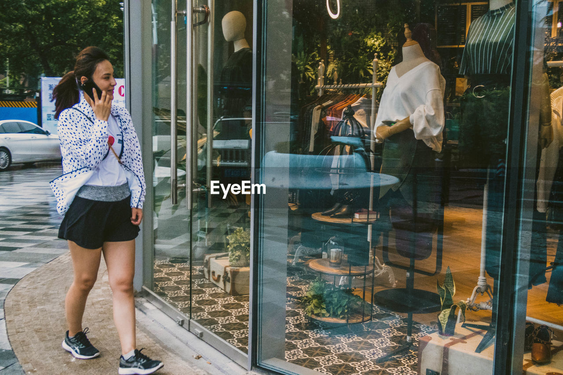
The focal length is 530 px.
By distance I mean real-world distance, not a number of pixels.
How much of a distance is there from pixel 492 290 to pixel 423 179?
33.5 inches

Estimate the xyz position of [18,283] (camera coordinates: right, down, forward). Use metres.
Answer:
(-2.31, 0.84, 4.66)

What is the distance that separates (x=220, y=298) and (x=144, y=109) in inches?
62.8

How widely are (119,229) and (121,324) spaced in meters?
0.49

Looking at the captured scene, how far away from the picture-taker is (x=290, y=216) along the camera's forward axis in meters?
2.88

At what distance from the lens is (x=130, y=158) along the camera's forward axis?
2898 millimetres

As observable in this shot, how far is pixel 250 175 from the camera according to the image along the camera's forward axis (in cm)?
291

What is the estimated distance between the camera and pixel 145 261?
4207 millimetres

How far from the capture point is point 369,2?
2920 mm

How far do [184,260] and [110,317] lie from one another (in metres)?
0.68

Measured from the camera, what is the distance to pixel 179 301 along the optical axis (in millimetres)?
3740

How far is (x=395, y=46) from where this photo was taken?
2.91 m

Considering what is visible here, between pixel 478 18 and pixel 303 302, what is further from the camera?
pixel 303 302

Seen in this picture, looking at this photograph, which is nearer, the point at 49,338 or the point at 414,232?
the point at 414,232

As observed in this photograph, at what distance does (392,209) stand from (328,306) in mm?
644

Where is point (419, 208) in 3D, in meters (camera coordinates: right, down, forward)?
(0.73, 0.11, 2.81)

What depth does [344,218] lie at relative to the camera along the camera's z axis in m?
2.90

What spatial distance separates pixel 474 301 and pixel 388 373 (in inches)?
23.6

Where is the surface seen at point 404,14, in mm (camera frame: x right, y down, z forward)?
(664, -936, 2863)

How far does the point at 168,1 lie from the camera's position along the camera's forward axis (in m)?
3.74
